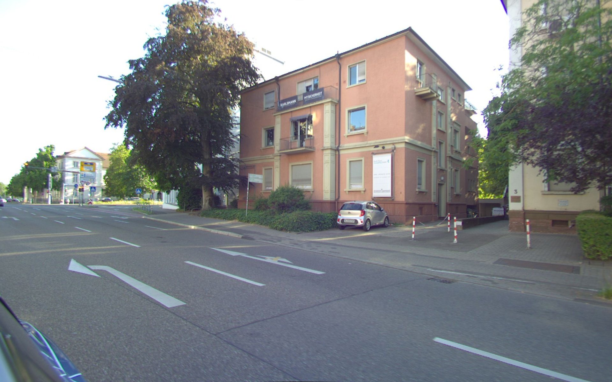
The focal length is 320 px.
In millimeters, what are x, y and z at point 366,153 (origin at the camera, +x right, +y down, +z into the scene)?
(4216, -2268, 20647)

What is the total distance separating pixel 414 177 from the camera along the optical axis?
19.9 m

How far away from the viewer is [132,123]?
2092cm

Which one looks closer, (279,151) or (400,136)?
(400,136)

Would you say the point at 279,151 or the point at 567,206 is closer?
the point at 567,206

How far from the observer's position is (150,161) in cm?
2554

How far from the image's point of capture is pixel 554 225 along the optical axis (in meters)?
14.2

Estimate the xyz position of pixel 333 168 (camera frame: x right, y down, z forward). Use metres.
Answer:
(2.23, -1.43, 22.07)

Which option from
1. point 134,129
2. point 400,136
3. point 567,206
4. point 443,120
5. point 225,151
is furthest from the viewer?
point 225,151

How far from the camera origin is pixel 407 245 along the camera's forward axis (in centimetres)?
1138

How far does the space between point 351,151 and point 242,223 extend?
8.56m

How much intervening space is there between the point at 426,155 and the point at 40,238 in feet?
68.7

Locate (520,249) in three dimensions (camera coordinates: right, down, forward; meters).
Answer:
(7.03, 1.86, 10.17)

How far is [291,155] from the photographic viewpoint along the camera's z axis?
24.3m

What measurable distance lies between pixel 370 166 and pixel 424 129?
15.3 feet

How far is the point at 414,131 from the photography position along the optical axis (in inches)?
791

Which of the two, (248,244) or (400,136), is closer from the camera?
(248,244)

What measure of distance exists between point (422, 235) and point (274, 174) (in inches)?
541

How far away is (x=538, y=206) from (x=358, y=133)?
10.5m

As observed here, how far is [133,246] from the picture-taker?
10.0m

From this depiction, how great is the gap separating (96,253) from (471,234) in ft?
48.0

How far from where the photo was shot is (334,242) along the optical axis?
1241cm

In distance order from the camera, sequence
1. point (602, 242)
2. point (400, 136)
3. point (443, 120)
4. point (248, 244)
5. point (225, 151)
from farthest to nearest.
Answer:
1. point (225, 151)
2. point (443, 120)
3. point (400, 136)
4. point (248, 244)
5. point (602, 242)
